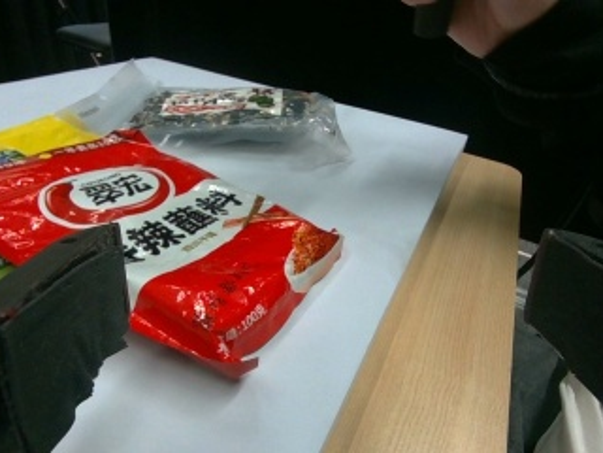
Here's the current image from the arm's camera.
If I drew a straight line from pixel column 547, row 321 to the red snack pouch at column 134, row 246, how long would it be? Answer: The distance separating pixel column 547, row 321 and the red snack pouch at column 134, row 246 is roughly 19.3 cm.
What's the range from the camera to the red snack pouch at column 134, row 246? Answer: From the lens, the red snack pouch at column 134, row 246 is about 21.7 cm away.
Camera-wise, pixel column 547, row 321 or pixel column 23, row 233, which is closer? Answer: Comparing how far pixel column 547, row 321 and pixel column 23, row 233 are from the camera, the nearer is pixel column 547, row 321.
